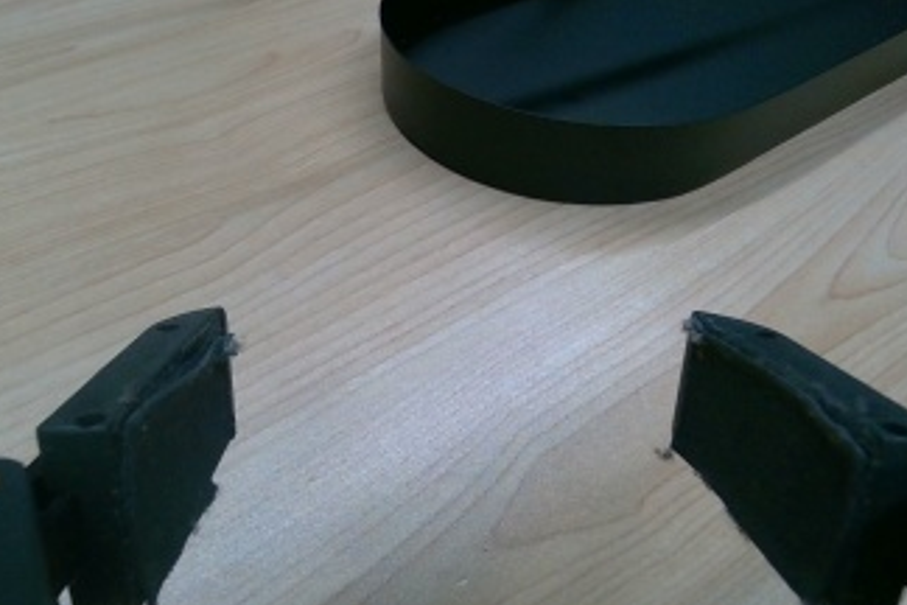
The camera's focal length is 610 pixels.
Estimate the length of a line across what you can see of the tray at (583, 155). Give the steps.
Physical size ≈ 20.3 cm
Edges: (382, 89), (877, 89)
Apparent size = 877 − 382 = 495 px
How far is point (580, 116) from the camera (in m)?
0.239
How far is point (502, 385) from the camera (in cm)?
16.2
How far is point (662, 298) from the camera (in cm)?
18.1
